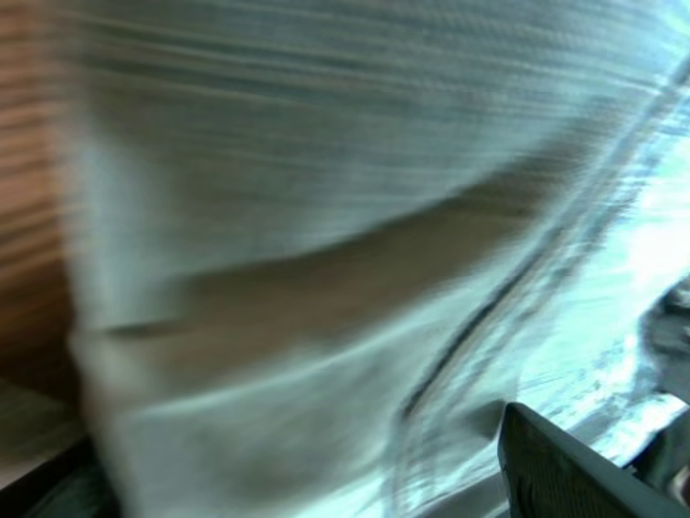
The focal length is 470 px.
Find the distance between the spot at pixel [565, 114] and the camera. No need to be exact. 120 millimeters.
need distance the spot at pixel [565, 114] to the spot at pixel [186, 344]
No need to be exact. 106 millimeters.
Compared with the spot at pixel [475, 374], is the spot at pixel [10, 439] closer to the camera? Answer yes or no. Yes.
nearer the camera? the spot at pixel [56, 64] or the spot at pixel [295, 215] The spot at pixel [56, 64].
Distance of the spot at pixel [295, 215] relative to the spot at pixel [475, 374]? No need to be exact. 84 millimeters.
Tell me if the spot at pixel [186, 344] is beyond 40 millimeters from the camera. Answer yes or no. Yes.
